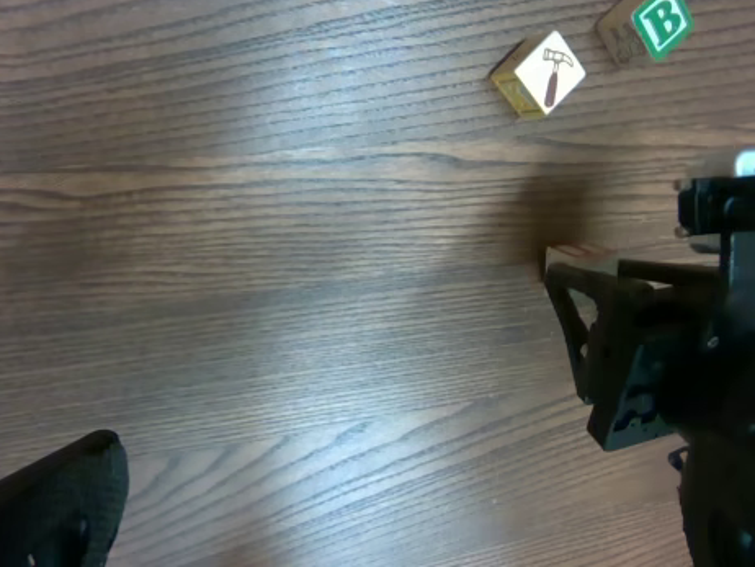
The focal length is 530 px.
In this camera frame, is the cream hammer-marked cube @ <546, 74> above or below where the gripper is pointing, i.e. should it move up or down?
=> Up.
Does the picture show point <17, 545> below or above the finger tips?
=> Below.
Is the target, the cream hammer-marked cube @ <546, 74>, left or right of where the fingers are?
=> Right.
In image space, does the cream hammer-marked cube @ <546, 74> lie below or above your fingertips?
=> Above.
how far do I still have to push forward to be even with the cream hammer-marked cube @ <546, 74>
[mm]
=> 212 mm.
